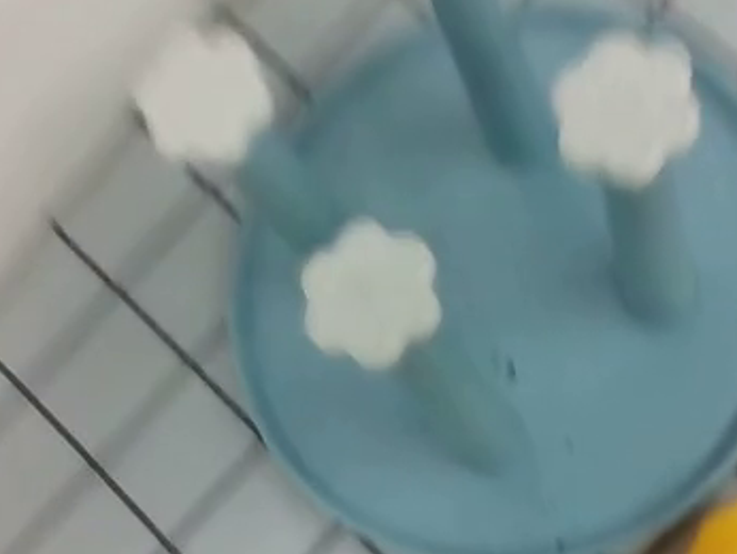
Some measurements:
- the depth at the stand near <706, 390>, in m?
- Approximately 0.397 meters
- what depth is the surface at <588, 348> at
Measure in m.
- Approximately 0.412 meters
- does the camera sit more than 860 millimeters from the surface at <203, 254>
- No
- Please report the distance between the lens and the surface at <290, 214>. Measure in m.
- Approximately 0.386 meters
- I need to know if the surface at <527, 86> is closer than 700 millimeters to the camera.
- Yes
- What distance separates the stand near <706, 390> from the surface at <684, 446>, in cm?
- Approximately 1.9 centimeters
